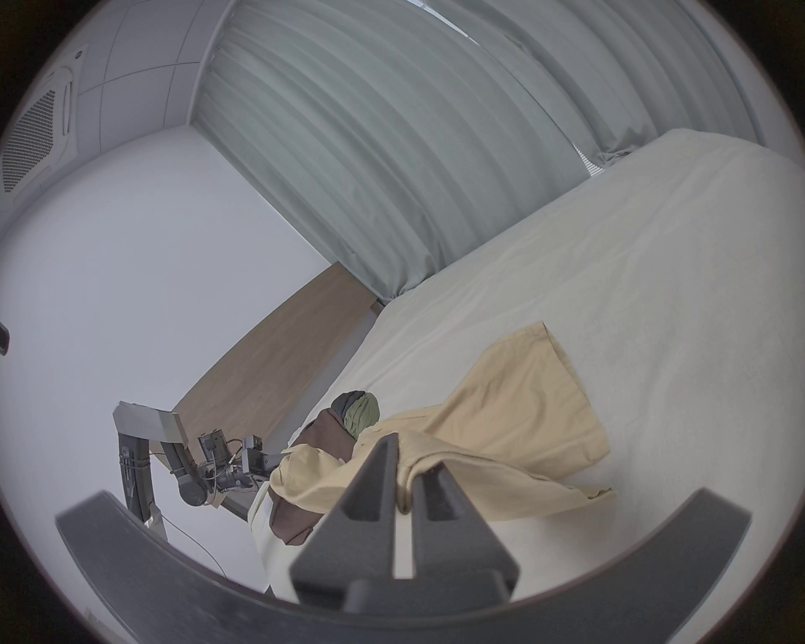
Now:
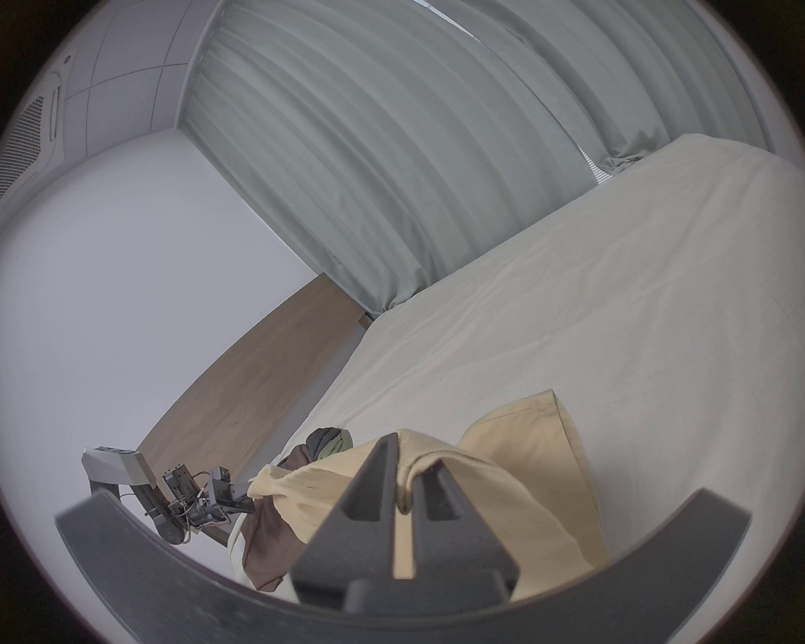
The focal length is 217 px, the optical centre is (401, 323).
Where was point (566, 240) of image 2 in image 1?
[559, 225]
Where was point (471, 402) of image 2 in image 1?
[481, 349]
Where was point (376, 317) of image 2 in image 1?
[387, 303]
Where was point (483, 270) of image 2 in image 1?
[487, 254]
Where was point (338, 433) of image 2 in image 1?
[363, 394]
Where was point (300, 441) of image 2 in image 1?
[326, 406]
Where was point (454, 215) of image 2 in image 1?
[460, 206]
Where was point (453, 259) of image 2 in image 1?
[459, 247]
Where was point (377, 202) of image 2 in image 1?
[389, 195]
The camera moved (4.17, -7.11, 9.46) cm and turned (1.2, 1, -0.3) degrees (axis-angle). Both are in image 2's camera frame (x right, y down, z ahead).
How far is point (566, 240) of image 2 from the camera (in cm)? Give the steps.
Match in image 1: (559, 225)
Lens distortion: too large to triangulate
Depth by eye ≈ 50.0 cm
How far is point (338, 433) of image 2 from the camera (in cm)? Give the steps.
Match in image 1: (363, 394)
Lens distortion: too large to triangulate
Depth by eye ≈ 54.9 cm
